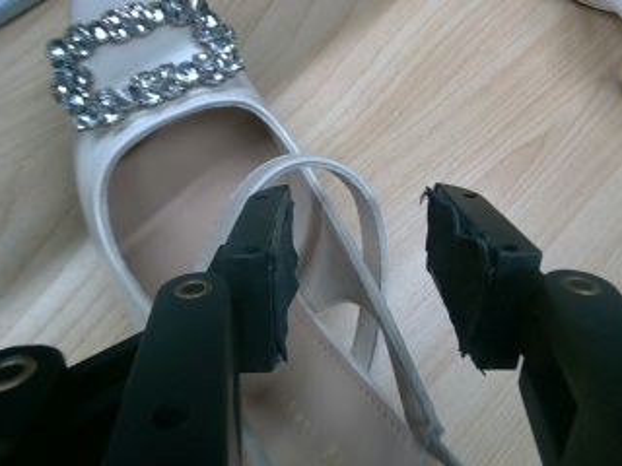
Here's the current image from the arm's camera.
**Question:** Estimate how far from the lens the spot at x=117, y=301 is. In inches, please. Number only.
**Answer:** 6.5

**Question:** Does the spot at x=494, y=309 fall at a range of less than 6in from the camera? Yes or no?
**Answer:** Yes

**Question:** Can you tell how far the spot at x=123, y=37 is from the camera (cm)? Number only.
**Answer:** 14.2

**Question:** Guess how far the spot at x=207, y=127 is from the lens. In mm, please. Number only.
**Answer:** 175

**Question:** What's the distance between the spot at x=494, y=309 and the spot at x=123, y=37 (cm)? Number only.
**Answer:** 14.0

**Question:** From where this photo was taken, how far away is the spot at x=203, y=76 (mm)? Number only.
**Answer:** 146

